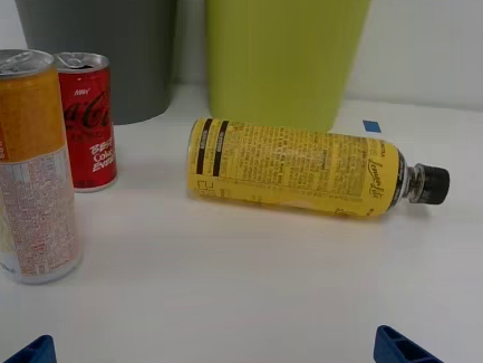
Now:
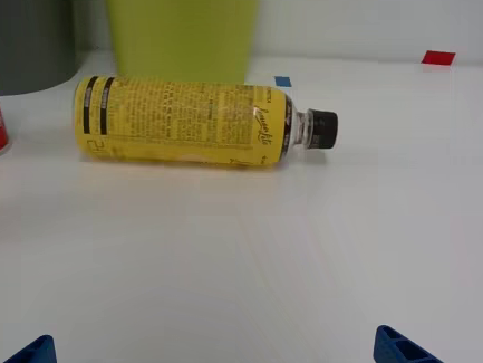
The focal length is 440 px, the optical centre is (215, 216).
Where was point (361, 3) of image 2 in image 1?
[456, 52]
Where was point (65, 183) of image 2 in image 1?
[174, 220]
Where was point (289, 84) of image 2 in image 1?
[378, 129]
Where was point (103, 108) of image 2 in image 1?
[218, 151]
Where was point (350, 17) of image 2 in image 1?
[443, 65]
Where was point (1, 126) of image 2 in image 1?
[114, 160]
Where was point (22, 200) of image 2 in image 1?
[136, 235]
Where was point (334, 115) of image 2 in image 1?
[445, 172]
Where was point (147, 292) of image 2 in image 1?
[268, 342]
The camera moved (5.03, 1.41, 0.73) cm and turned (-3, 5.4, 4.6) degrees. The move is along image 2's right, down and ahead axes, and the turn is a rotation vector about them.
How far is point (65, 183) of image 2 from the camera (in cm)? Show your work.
In image 1: (174, 220)
Lens distortion: small
With the camera's turn undone = (174, 220) rotated by (3, -5.4, -4.6) degrees = (131, 202)
Disparity in x = 131 - 65 = 66 px
Pixels from centre = 131 - 215 = -84 px
Depth = (focal length * move right - pixels from centre * move ahead) / disparity = (440 * 5.03 - (-84) * 0.73) / 66 = (2213.2 - (-61.32)) / 66 = 2274.52 / 66 = 34.5 cm
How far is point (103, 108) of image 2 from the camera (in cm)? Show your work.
In image 1: (218, 151)
Lens distortion: small
With the camera's turn undone = (218, 151) rotated by (3, -5.4, -4.6) degrees = (170, 129)
Disparity in x = 170 - 103 = 67 px
Pixels from centre = 170 - 215 = -45 px
Depth = (focal length * move right - pixels from centre * move ahead) / disparity = (440 * 5.03 - (-45) * 0.73) / 67 = (2213.2 - (-32.85)) / 67 = 2246.05 / 67 = 33.5 cm
